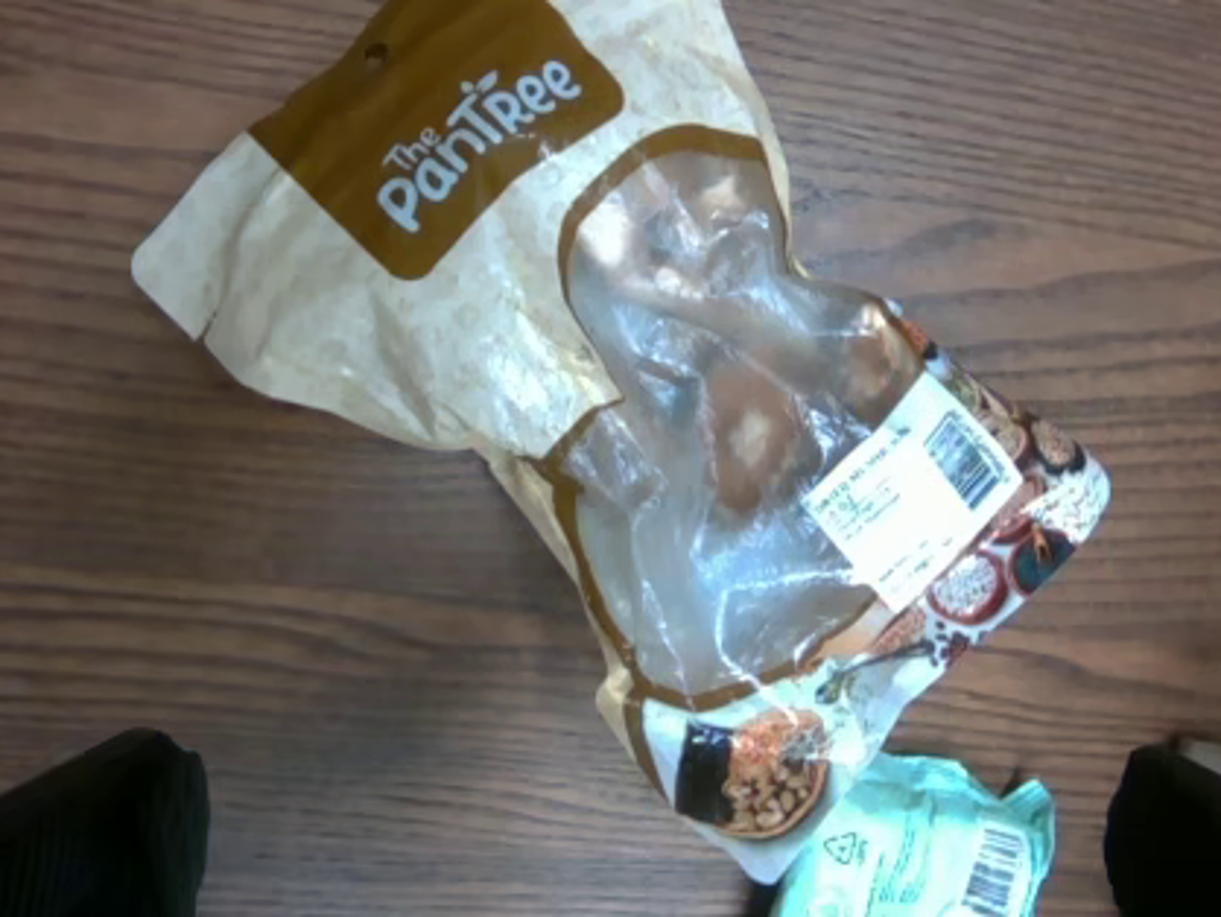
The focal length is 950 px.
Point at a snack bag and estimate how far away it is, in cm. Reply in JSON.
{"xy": [465, 258], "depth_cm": 20.0}
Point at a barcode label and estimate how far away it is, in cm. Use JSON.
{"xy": [1000, 857], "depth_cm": 26.4}
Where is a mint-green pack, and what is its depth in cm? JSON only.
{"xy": [921, 868], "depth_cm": 25.9}
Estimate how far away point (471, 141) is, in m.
0.20
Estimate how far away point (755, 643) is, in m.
0.23
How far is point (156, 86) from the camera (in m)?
0.23
